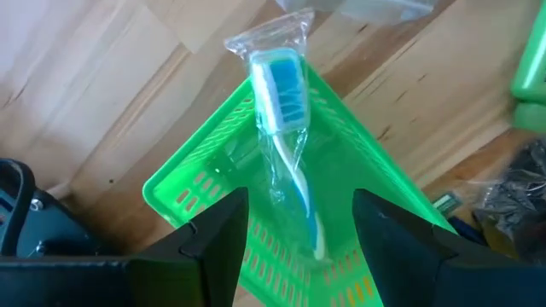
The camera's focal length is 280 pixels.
If I put my fingers on the left side of the green bottle at (530, 81), from the camera's view, are they between the green bottle at (530, 81) and the toothbrush at (277, 79)? yes
In photo terms, if a rope tied to the green bottle at (530, 81) is pulled rightwards, does the green bottle at (530, 81) move away from the centre or toward the centre? away from the centre
